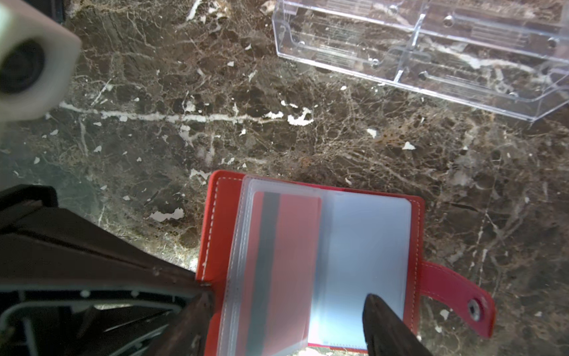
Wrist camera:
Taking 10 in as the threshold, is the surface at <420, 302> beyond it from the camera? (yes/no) No
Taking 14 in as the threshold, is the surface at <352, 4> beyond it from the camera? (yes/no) No
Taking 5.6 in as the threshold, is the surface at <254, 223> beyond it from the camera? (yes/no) No
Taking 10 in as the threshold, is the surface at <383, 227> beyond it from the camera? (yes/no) No
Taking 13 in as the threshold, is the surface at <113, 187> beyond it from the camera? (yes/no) No
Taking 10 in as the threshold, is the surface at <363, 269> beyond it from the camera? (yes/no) No
